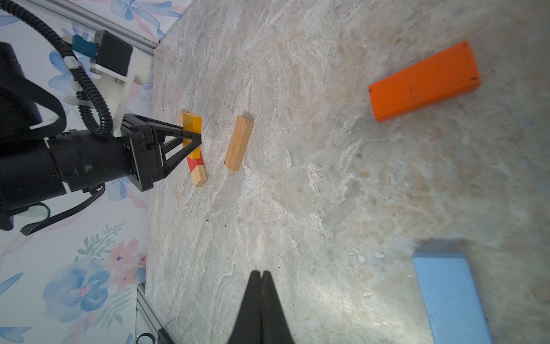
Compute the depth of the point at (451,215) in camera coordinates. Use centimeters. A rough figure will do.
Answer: 14 cm.
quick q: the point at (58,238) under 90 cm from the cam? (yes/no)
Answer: Yes.
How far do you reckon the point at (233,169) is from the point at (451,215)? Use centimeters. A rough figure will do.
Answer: 24 cm.
